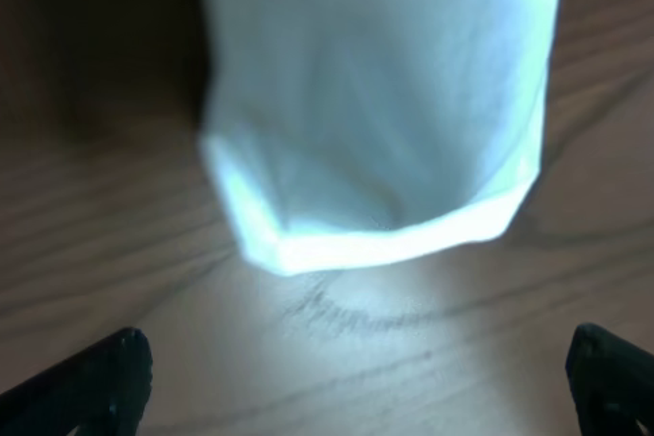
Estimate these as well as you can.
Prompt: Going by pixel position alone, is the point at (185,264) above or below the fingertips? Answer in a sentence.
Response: In the frame, the point at (185,264) is above the fingertips.

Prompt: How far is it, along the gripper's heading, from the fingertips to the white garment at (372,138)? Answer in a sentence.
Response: I'd say 9 centimetres.

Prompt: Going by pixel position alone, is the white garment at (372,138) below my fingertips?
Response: No.

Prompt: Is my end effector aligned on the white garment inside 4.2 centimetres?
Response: yes

